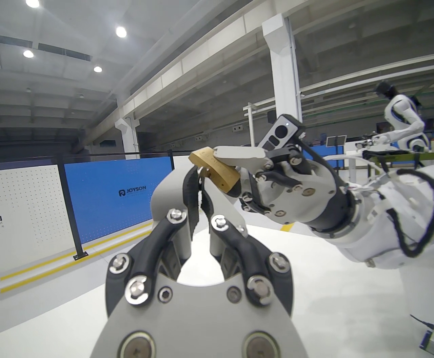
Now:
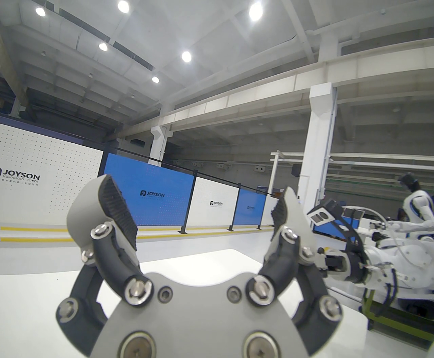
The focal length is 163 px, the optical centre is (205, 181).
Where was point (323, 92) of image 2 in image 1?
[275, 25]
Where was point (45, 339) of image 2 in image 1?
out of view
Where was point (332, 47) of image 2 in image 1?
out of view
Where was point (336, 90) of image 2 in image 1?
[288, 20]
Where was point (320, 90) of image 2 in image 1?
[272, 25]
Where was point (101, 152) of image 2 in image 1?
[56, 166]
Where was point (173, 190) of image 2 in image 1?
[153, 179]
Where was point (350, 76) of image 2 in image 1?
[298, 0]
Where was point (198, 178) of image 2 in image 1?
[175, 157]
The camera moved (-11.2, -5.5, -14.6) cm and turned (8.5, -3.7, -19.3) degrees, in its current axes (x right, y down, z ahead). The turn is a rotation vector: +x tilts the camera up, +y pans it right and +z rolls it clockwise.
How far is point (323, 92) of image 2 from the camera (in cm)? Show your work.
In image 1: (275, 25)
Lens distortion: too large to triangulate
Depth by eye ≈ 541.1 cm
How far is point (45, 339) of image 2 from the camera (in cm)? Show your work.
In image 1: out of view, so can't triangulate
Depth by eye ≈ 23.1 cm
